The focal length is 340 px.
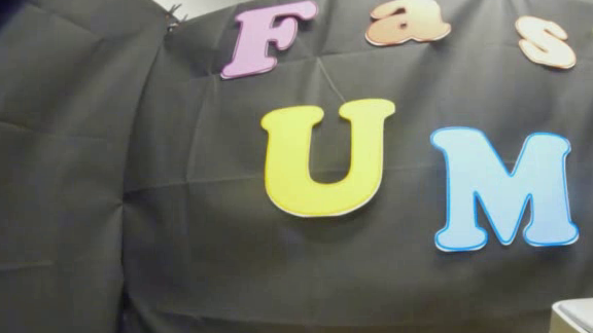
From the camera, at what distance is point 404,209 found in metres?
0.747

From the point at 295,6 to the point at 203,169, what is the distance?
739mm

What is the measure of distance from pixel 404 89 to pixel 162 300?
1.024 m

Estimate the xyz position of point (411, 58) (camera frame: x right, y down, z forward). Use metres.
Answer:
(0.301, -0.377, 0.887)

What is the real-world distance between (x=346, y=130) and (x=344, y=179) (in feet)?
0.512

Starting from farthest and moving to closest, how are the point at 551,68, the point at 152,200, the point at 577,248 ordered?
the point at 152,200
the point at 551,68
the point at 577,248

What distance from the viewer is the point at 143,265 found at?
3.305ft

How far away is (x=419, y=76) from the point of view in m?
0.857

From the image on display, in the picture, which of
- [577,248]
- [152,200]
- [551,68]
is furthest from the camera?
[152,200]

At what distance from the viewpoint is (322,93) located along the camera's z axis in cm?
93.9

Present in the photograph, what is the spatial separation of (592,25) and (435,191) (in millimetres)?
967

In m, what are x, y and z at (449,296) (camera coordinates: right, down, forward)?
(0.346, 0.337, 0.641)

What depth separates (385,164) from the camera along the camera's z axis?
2.625 ft

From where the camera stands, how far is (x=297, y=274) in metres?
0.793

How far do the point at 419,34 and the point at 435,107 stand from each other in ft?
1.038

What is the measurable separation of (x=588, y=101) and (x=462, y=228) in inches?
23.53

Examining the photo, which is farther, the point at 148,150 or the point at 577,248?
the point at 148,150

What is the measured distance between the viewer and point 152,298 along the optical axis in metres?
0.962

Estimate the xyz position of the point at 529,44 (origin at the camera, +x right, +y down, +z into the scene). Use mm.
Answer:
(649, -491, 782)

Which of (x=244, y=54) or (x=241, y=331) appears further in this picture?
(x=244, y=54)

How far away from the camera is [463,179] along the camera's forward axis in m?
0.719

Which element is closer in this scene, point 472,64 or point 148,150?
point 472,64

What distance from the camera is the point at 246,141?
38.19 inches
